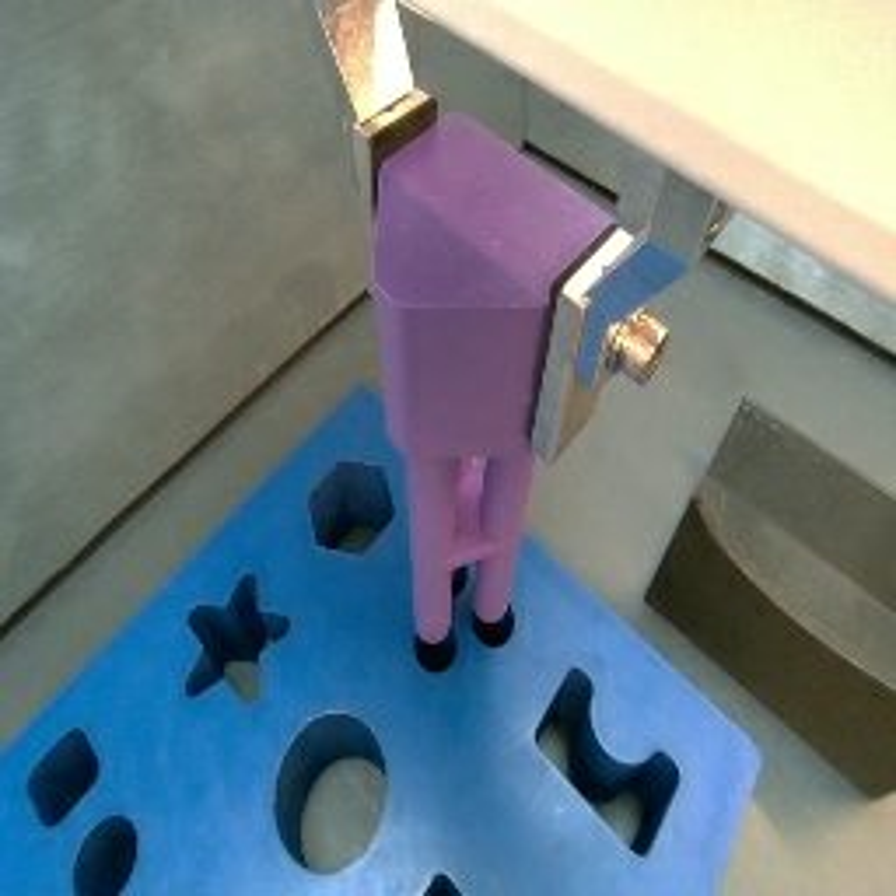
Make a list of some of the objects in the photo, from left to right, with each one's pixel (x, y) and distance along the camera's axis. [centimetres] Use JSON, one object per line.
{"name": "blue shape sorting board", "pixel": [565, 757], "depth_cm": 25.2}
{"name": "dark brown curved block", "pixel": [782, 565], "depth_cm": 29.6}

